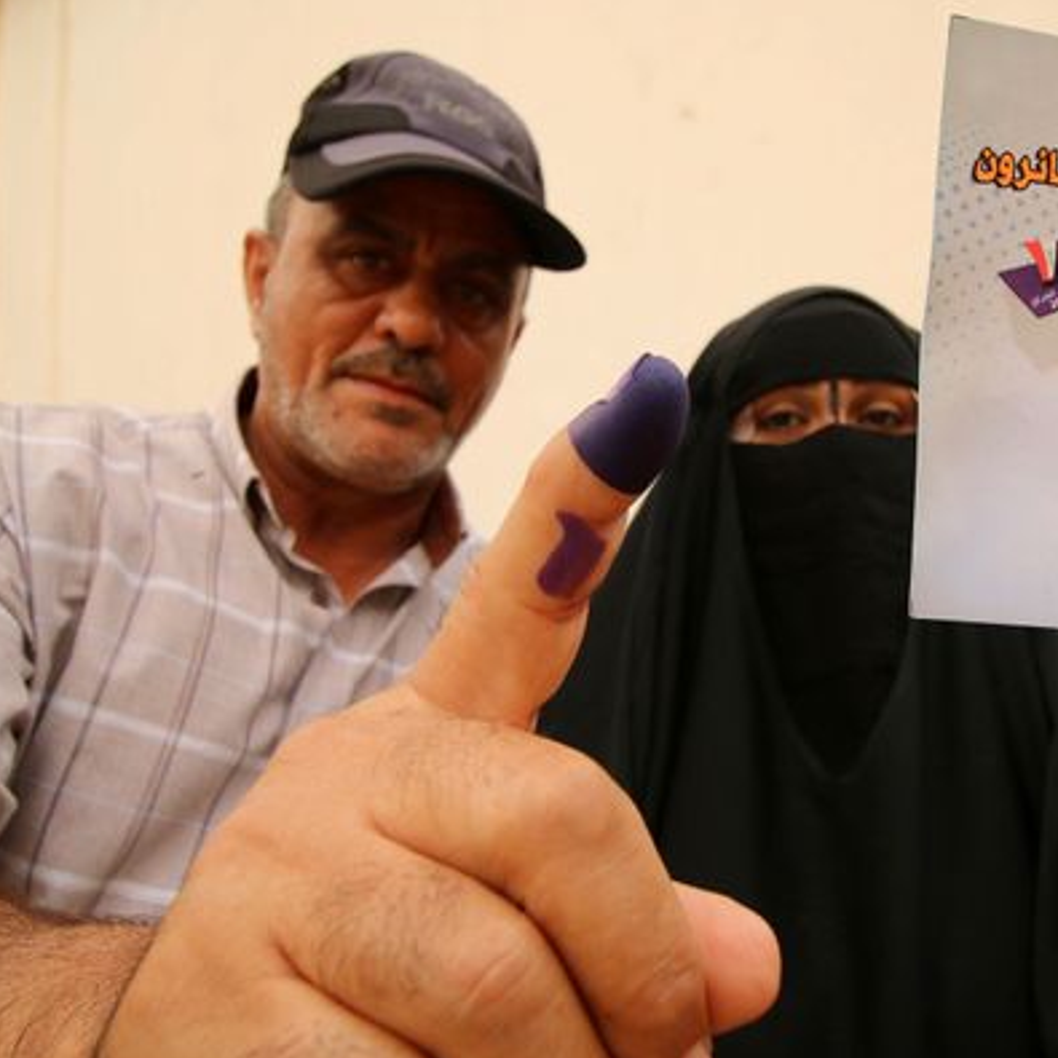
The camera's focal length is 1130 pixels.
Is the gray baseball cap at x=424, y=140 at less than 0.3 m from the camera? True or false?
false
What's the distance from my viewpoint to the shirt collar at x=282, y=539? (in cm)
69.0 cm
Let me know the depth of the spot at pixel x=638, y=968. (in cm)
32.0 cm
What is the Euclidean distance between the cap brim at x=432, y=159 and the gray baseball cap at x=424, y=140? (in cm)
2.5 cm
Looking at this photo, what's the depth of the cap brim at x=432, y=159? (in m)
0.702 m
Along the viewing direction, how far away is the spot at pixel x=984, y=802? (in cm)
67.6 cm
